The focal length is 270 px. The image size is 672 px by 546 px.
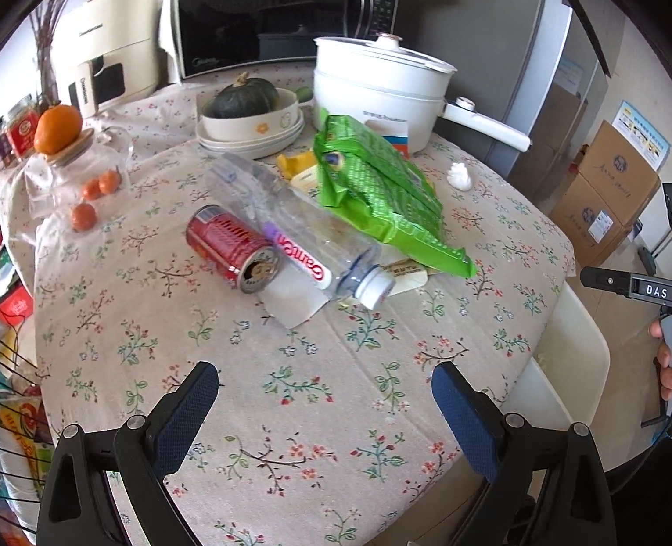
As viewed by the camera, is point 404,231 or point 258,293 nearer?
point 404,231

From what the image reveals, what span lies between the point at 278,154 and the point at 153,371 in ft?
1.094

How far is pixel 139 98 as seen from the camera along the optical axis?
1.108ft

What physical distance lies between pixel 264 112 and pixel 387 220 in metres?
0.264

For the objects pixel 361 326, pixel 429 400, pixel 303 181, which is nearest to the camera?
pixel 429 400

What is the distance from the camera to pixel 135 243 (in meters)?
0.252

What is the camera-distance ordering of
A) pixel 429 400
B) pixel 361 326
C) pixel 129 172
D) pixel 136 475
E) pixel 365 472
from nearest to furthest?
1. pixel 136 475
2. pixel 365 472
3. pixel 429 400
4. pixel 361 326
5. pixel 129 172

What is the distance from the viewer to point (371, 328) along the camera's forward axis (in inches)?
8.91

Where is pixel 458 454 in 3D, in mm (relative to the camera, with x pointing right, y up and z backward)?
(103, -146, -167)

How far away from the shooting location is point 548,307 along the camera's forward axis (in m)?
0.262

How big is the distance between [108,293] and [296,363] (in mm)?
217

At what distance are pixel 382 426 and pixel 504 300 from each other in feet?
0.643

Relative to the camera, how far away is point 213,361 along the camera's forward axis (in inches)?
7.57

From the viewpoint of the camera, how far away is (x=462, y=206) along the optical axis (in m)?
0.352

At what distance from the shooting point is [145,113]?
341 millimetres

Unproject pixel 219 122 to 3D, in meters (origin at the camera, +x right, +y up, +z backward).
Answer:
(-0.154, 0.206, -0.298)

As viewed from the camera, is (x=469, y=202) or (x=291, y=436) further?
(x=469, y=202)

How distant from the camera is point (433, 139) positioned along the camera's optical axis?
1.604ft

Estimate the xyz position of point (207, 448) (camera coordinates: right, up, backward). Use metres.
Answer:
(-0.094, -0.127, -0.149)

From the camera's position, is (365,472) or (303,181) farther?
(303,181)

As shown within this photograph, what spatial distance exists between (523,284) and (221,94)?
485 millimetres

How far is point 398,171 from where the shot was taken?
0.239 m

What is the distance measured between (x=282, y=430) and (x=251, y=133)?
1.139ft
